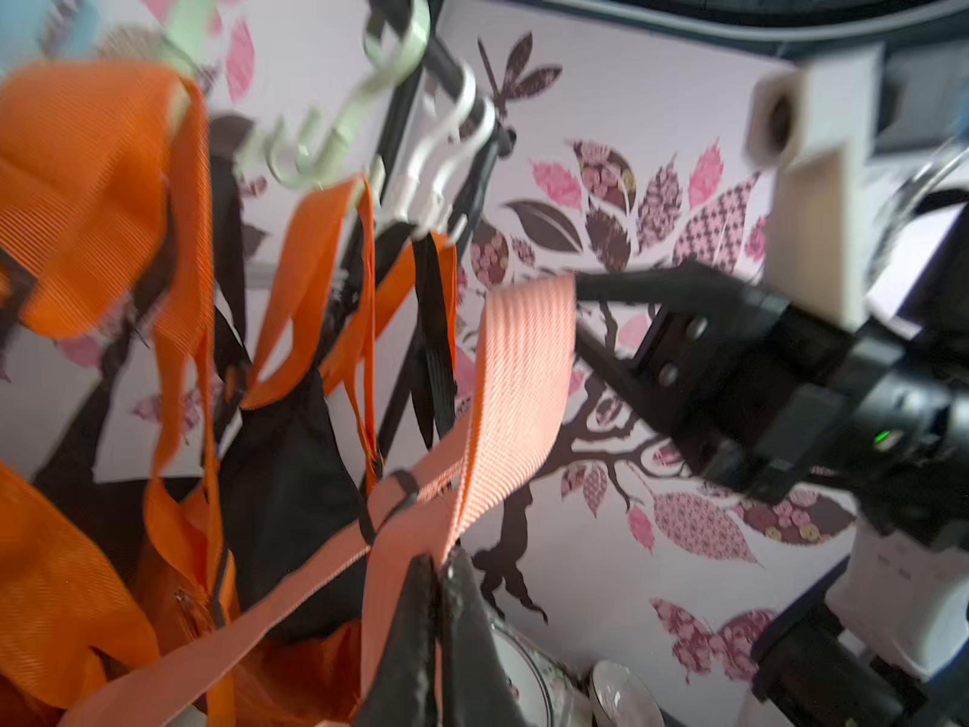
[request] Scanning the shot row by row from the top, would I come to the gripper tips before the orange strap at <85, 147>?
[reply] No.
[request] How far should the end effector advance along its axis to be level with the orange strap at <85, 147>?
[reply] 8.5 cm or so.
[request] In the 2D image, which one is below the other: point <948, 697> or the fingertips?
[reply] Point <948, 697> appears below the fingertips in the 2D image.
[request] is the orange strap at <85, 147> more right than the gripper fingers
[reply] No
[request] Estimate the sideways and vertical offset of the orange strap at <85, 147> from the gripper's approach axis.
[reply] Move the gripper 11.4 cm left and 8.3 cm up.
